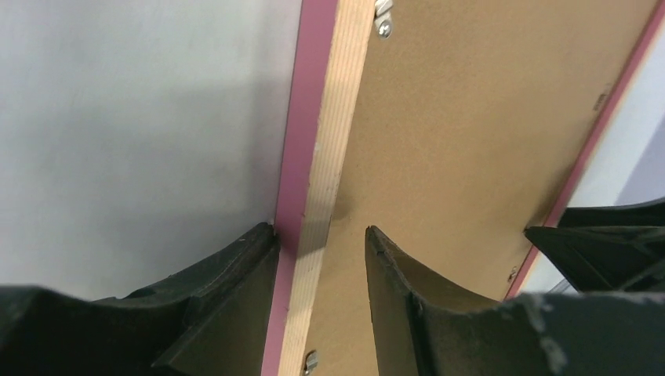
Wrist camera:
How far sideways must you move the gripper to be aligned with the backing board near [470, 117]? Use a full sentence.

I need to move sideways to line up with the backing board near [470, 117], and the move is 8.6 centimetres right.

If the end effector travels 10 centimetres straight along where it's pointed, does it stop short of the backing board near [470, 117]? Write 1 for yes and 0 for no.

0

